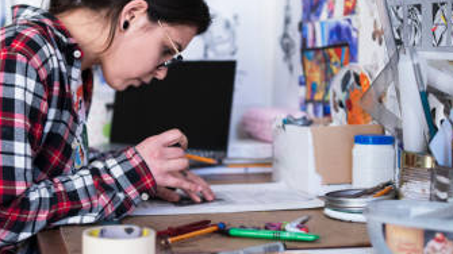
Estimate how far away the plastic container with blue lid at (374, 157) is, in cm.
122.4
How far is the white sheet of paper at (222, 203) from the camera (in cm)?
126.0
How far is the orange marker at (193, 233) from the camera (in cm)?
102.6
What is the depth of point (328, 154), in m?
1.32
